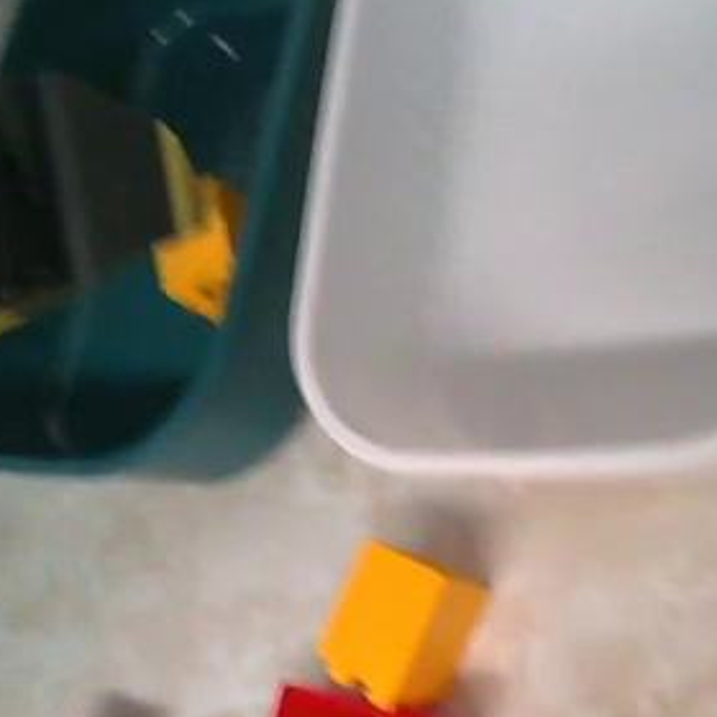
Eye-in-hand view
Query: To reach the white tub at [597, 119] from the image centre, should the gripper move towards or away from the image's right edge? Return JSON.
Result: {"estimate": "towards"}
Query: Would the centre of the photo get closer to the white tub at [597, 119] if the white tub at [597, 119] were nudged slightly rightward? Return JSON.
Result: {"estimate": "no"}
